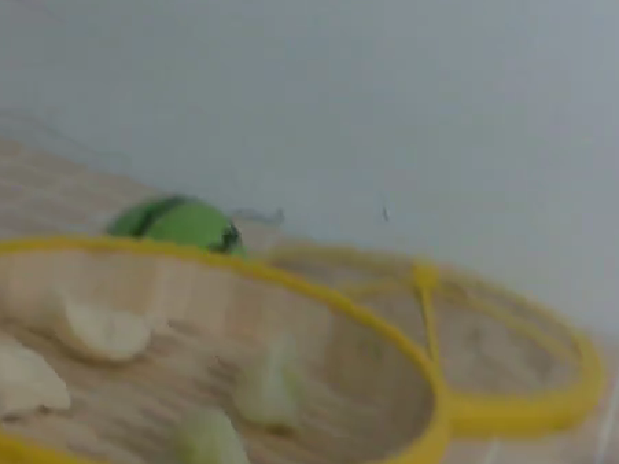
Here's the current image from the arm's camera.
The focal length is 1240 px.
[request] is the spot at pixel column 125, row 315 closer than 130 centimetres to the camera
Reply YES or NO.
[reply] YES
[request] How far apart, point to point, are the spot at pixel column 125, row 315 and the spot at pixel column 398, row 28? Roughly is fine.
[reply] 29 centimetres
[request] What's the distance between the spot at pixel column 353, row 92 and the spot at pixel column 99, row 221? Roughly is fine.
[reply] 18 centimetres
[request] Tell which is farther away: the spot at pixel column 353, row 92 or the spot at pixel column 236, row 272.
[reply] the spot at pixel column 353, row 92
[request] What is the distance between the camera and the spot at pixel column 398, row 28? Roughly is fine.
[reply] 77 centimetres
[request] How much is the distance from the spot at pixel column 564, row 139 to the spot at pixel column 236, row 272? Roughly is fine.
[reply] 26 centimetres
[request] Please report the distance between the lens and the spot at pixel column 368, row 74. Roughly is fine.
[reply] 78 centimetres
[request] Range to the spot at pixel column 564, row 139? Roughly is fine.
[reply] 75 centimetres
